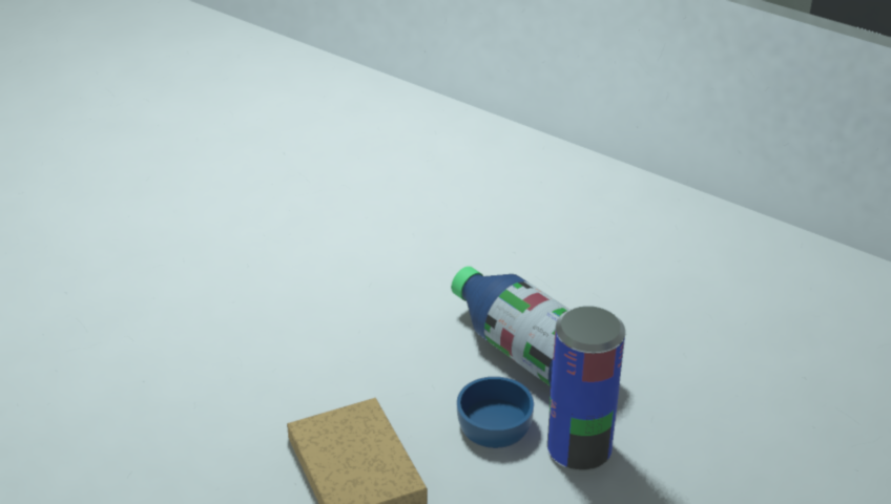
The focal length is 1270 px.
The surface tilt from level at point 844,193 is 90°.
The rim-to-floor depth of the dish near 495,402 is 0.8 inches.
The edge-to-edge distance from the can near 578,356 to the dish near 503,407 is 0.6 inches.
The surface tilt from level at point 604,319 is 0°.
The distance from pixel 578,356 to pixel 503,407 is 5.8 inches.
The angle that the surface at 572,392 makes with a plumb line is 0°.
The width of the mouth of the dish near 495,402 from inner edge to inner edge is 2.3 inches.
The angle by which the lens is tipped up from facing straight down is 53°.
